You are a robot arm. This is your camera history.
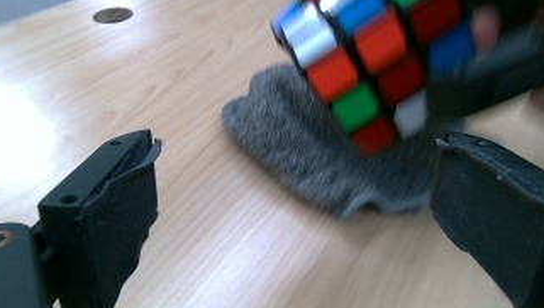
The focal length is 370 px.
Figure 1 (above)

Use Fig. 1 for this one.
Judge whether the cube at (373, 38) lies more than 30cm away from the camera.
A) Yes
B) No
B
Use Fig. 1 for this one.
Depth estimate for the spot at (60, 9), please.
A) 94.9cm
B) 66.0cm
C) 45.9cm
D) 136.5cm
C
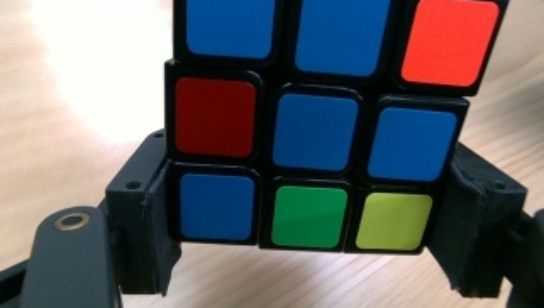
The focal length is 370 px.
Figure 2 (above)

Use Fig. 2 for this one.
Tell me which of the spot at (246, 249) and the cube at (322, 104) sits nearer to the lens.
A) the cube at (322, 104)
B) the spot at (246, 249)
A
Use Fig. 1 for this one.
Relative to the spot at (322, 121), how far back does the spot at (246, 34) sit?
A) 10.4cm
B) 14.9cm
B
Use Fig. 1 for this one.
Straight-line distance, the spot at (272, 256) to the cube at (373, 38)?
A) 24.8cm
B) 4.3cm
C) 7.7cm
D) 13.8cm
D
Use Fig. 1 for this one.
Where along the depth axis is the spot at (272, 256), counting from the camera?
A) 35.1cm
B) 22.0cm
B
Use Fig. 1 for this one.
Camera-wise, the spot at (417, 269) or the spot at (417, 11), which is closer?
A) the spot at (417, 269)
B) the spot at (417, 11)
B
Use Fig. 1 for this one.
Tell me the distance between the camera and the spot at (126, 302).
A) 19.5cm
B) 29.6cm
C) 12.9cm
A
